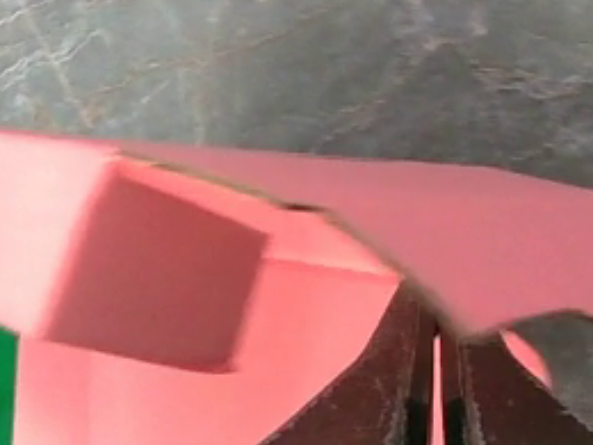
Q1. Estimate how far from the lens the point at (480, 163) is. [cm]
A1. 21.6 cm

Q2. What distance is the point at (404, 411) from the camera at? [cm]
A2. 9.2 cm

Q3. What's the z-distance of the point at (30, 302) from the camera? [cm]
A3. 11.2 cm

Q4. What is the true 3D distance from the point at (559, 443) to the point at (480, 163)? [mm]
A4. 140 mm

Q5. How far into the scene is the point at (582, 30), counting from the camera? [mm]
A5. 194 mm

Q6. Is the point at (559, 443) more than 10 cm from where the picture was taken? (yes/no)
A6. No

